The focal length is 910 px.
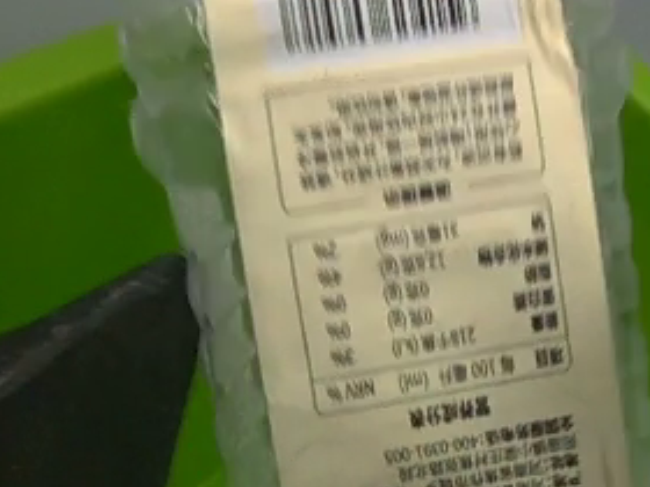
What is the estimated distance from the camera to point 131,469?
0.426 ft

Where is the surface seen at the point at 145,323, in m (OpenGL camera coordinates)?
(-0.024, -0.011, -0.133)

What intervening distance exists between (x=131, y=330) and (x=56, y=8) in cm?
35.8

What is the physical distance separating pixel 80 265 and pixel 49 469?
18.9cm

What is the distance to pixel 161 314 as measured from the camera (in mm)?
139

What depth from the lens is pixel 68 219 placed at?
277 millimetres

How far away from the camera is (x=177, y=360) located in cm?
14.6

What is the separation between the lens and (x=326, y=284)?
5.46 inches

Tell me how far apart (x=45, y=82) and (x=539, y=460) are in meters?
0.176

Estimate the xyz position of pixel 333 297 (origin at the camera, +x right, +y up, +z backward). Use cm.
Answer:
(0.2, -0.8, -13.9)

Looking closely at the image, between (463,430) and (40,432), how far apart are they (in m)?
0.062

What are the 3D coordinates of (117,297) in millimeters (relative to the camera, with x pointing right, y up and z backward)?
(-27, -7, -128)

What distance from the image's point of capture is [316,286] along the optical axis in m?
0.139

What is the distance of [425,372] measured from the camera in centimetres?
13.9

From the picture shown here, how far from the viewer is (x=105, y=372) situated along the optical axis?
12.1cm

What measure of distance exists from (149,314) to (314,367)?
0.025 meters

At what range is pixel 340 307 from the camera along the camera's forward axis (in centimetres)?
13.9
